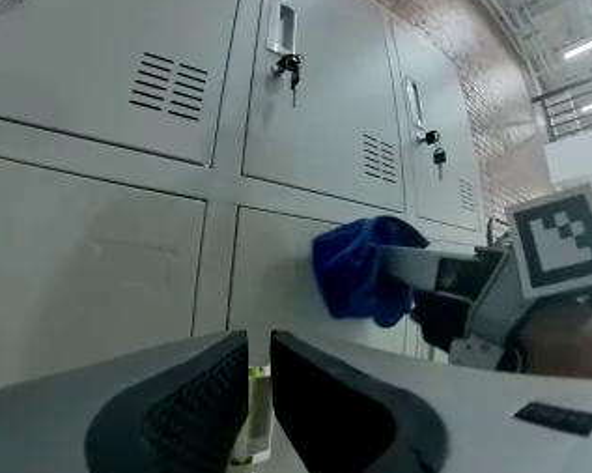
As far as I can tell, the cloth at (365, 264) is 25.6 centimetres from the camera.
As far as I can tell, the spot at pixel (260, 343) is 26.1 centimetres from the camera.
As far as I can tell, the spot at pixel (213, 94) is 24.7 centimetres from the camera.
As far as I can tell, the spot at pixel (92, 141) is 18.4 centimetres from the camera.
As far as I can tell, the spot at pixel (292, 258) is 28.7 centimetres from the camera.
As far as I can tell, the spot at pixel (353, 253) is 25.4 centimetres from the camera.
